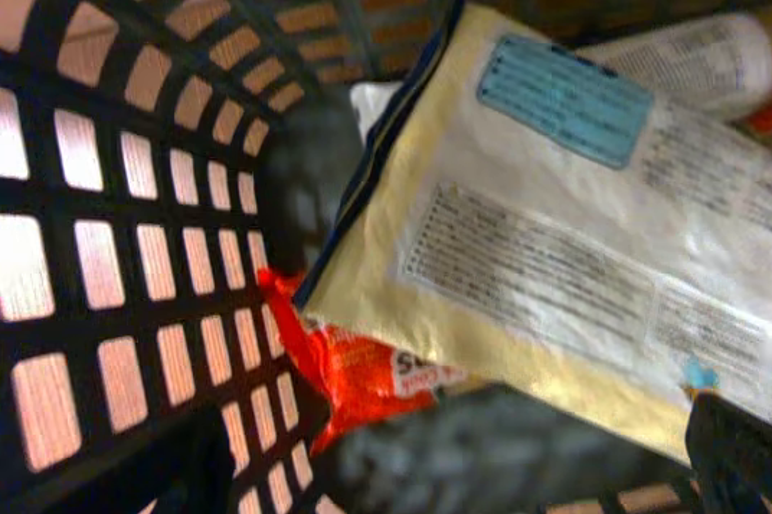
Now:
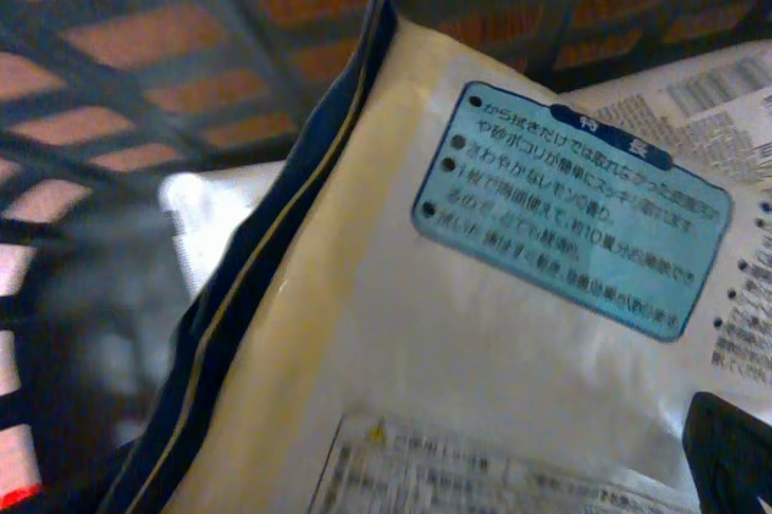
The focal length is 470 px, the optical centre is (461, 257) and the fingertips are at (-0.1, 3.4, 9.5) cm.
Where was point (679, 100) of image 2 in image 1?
[676, 46]
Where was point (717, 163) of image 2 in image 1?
[694, 86]
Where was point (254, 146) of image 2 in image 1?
[404, 68]
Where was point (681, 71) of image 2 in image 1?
[680, 29]
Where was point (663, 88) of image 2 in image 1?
[667, 39]
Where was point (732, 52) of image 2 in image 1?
[712, 18]
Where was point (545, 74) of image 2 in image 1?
[591, 32]
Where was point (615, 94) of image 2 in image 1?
[637, 43]
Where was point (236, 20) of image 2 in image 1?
out of view
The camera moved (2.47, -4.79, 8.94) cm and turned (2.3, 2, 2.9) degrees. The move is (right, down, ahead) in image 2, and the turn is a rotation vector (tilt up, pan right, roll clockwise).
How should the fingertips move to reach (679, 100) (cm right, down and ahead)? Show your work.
Same point in image 1: (676, 46)
Lens distortion: small
Corrected for the turn = (676, 46) rotated by (-2.3, -2, -2.9) degrees = (643, 61)
Disparity in y = 61 - 100 = -39 px
Pixels from centre = 61 - 257 = -196 px
Depth = (focal length * move down - pixels from centre * move ahead) / disparity = (470 * (-4.79) - (-196) * 8.94) / (-39) = (-2251.3 - (-1752.24)) / (-39) = -499.06 / (-39) = 12.8 cm
Right of the camera = (x - centre x) * depth / focal length = (679 - 461) * 12.8 / 470 = 5.9 cm
Down from the camera = (y - centre y) * depth / focal length = (100 - 257) * 12.8 / 470 = -4.3 cm
Offset = (right, down, depth) - fingertips = (5.9, -4.3, 12.8) - (-0.1, 3.4, 9.5) = (6.0, -7.7, 3.3) cm
Between the fingers? no
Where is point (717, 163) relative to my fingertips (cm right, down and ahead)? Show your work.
Same point in image 1: (694, 86)
Lens distortion: small
Corrected for the turn = (694, 86) rotated by (-2.3, -2, -2.9) degrees = (663, 99)
Disparity in y = 99 - 163 = -64 px
Pixels from centre = 99 - 257 = -158 px
Depth = (focal length * move down - pixels from centre * move ahead) / disparity = (470 * (-4.79) - (-158) * 8.94) / (-64) = (-2251.3 - (-1412.52)) / (-64) = -838.78 / (-64) = 13.1 cm
Right of the camera = (x - centre x) * depth / focal length = (717 - 461) * 13.1 / 470 = 7.1 cm
Down from the camera = (y - centre y) * depth / focal length = (163 - 257) * 13.1 / 470 = -2.6 cm
Offset = (right, down, depth) - fingertips = (7.1, -2.6, 13.1) - (-0.1, 3.4, 9.5) = (7.2, -6.0, 3.6) cm
Between the fingers? no
